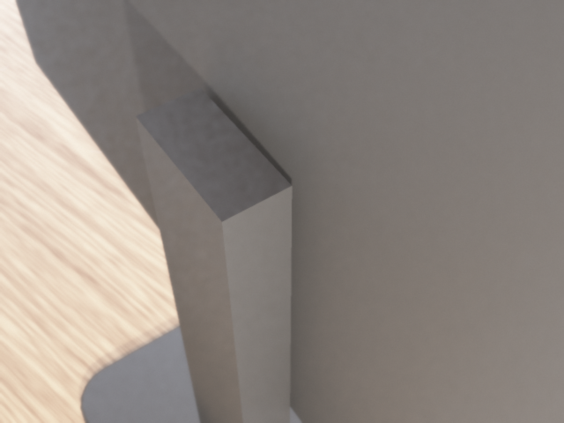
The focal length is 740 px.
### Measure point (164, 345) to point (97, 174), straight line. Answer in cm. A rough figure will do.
18 cm

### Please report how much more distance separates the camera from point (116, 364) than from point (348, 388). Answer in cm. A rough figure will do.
22 cm

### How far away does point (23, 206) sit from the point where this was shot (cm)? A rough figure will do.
59 cm

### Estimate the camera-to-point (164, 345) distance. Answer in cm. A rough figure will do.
50 cm

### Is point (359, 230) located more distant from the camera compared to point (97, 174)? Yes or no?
no

